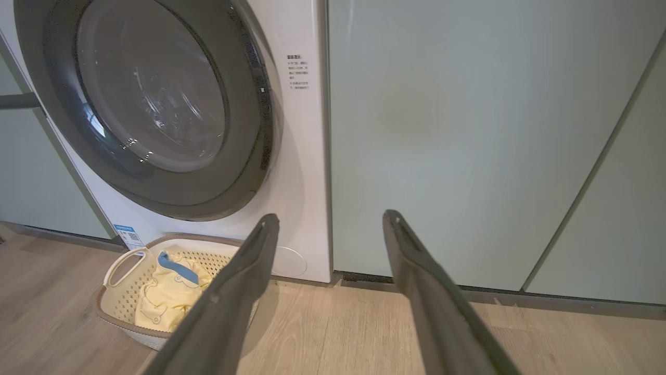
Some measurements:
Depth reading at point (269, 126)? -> About 15.4 inches
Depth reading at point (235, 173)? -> About 17.7 inches
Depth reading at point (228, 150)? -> About 17.2 inches
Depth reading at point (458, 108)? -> About 14.4 inches
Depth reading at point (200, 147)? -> About 19.0 inches
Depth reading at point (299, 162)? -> About 18.0 inches
